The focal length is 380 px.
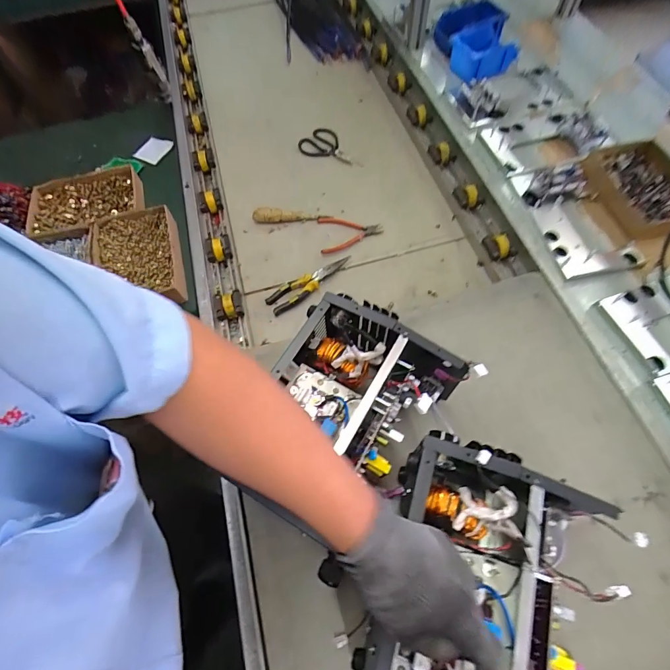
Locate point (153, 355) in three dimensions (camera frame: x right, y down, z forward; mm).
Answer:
(-118, 13, 247)

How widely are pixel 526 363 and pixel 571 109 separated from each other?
2.154 feet

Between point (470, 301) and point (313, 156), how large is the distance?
60.7 cm

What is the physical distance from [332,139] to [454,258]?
1.551 ft

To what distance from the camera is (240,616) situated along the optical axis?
1.589 feet

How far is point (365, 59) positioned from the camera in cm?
128.4

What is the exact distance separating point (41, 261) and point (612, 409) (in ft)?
2.376

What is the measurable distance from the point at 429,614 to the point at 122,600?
0.216 metres

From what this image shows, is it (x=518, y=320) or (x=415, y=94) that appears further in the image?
(x=415, y=94)

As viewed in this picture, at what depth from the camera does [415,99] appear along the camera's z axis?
3.765 feet

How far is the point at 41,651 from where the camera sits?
0.191 meters

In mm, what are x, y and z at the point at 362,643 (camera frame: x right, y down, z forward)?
(33, 375, 461)

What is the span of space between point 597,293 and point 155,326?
0.723 meters

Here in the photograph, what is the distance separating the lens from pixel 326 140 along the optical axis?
99.6 centimetres

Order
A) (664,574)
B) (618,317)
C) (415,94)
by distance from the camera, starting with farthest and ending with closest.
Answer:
(415,94), (618,317), (664,574)

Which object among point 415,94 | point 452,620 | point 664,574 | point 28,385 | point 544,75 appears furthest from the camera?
point 415,94

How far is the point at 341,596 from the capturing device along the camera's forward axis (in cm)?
49.2

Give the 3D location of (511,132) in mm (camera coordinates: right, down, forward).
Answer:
(411, -471, 883)

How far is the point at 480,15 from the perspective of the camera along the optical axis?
3.448 ft

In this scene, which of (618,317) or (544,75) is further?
(544,75)

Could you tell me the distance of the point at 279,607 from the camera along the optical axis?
1.580 feet

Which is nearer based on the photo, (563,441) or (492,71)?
(563,441)

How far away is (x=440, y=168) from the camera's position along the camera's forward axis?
92.1cm
